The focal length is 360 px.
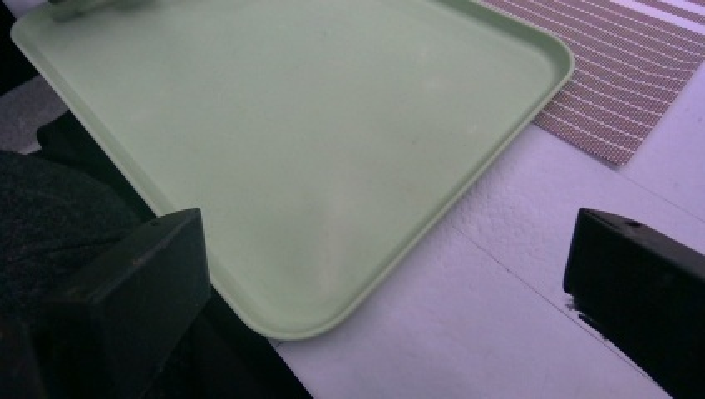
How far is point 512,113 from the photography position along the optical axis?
0.23 m

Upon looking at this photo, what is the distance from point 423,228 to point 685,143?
17.1 centimetres

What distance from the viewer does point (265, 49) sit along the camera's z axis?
0.28 m

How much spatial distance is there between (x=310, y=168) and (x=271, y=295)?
7.8cm

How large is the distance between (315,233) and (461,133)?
0.362ft

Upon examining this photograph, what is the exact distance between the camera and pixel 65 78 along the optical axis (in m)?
0.28

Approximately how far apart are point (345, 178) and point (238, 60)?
0.457ft

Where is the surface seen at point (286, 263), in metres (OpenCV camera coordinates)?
(-0.034, 0.034, 0.190)

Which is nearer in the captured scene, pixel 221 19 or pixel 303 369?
pixel 303 369

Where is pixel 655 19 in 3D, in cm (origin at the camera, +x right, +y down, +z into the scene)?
(22.9, -13.6, 27.1)

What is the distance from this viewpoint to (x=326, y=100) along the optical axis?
248 millimetres

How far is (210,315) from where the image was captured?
18.5 centimetres

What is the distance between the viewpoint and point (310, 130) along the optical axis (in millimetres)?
236

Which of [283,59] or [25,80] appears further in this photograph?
[25,80]

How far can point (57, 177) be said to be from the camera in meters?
0.25

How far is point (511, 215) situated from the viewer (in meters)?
0.20

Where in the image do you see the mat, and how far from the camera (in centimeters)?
[632, 75], 24.3 centimeters

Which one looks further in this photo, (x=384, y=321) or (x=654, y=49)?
(x=654, y=49)
